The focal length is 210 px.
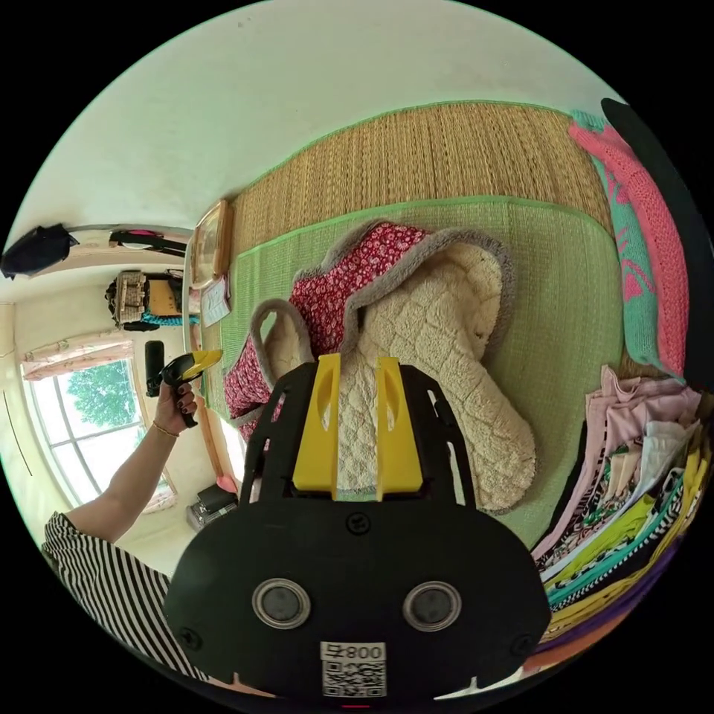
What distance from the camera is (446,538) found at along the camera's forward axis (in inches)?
1.59

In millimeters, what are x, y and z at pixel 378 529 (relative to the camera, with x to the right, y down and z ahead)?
(5, 42, 43)

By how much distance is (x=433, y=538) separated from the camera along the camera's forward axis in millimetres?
41

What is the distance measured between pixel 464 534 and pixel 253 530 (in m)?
0.055

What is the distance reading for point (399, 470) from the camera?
0.064 metres

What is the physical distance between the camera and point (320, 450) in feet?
0.228

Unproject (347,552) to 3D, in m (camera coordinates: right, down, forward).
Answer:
(-0.003, 0.045, 0.038)

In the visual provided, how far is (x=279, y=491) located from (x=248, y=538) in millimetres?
19

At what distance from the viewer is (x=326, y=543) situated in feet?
0.132

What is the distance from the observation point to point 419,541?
4.0 centimetres

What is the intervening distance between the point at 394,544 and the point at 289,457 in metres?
0.043

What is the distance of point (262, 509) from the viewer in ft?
0.150

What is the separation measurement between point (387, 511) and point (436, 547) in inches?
0.64

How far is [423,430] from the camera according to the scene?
7.6cm

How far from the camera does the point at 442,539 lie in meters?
0.040

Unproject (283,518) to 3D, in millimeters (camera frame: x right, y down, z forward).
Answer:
(-20, 41, 44)
